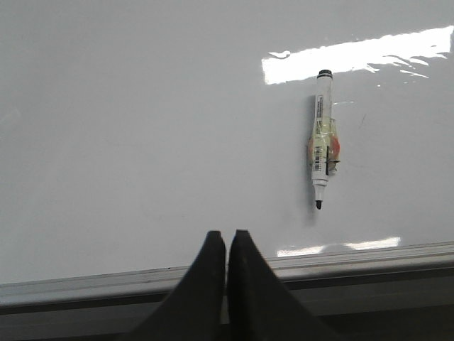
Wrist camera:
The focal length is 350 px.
What's the physical length of the marker? Round it.
around 14 cm
Please check if the marker's width goes beyond 3 cm. Write 1 for yes and 0 for no.
0
Please report the distance between the lens and the marker. Round it.
Estimated at 33 cm.
